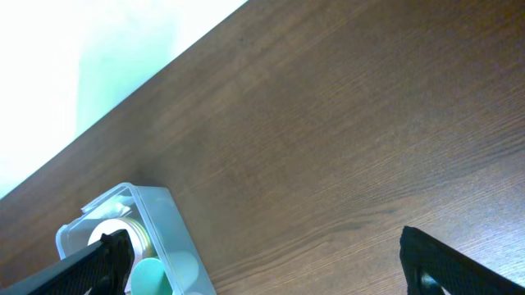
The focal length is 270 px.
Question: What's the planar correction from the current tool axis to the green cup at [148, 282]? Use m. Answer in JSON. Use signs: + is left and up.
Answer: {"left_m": 0.171, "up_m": -0.284}

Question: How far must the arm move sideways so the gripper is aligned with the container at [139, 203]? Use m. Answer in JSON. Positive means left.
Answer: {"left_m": 0.182}

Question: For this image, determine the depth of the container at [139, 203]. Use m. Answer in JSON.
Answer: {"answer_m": 0.397}

